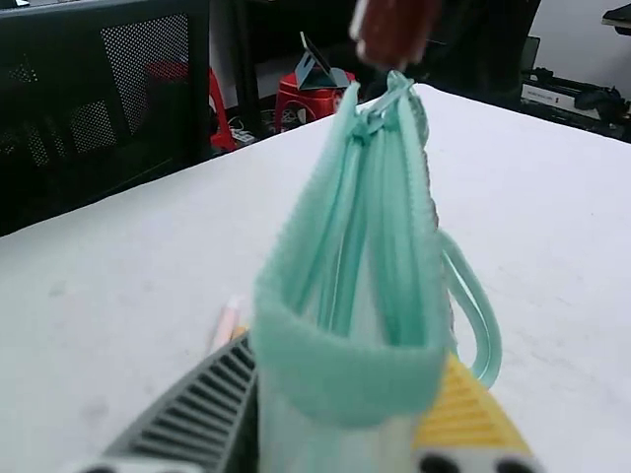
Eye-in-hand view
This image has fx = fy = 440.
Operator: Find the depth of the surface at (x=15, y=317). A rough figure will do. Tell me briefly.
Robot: 0.35 metres, roughly.
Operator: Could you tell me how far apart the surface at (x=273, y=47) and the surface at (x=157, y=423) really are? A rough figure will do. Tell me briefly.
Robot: Around 2.22 metres.
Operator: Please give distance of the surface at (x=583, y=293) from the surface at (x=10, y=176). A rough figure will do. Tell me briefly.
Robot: About 0.67 metres, straight-line.
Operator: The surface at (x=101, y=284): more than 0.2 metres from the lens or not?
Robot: Yes
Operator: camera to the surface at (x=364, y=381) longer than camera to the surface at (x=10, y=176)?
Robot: No
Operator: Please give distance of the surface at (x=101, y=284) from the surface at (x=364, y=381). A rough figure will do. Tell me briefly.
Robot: Around 0.35 metres.
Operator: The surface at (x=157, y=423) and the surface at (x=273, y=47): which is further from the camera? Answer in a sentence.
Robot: The surface at (x=273, y=47) is further.
